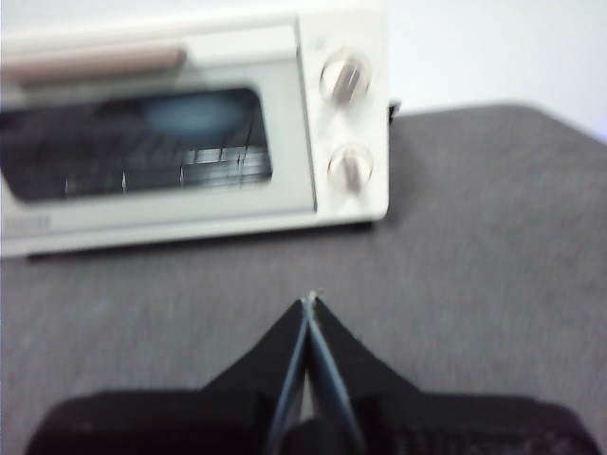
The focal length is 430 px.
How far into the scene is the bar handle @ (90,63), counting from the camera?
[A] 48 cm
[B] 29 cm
[B] 29 cm
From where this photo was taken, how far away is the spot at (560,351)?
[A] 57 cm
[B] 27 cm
[B] 27 cm
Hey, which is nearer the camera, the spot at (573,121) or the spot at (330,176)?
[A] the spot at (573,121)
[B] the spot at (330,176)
[B] the spot at (330,176)
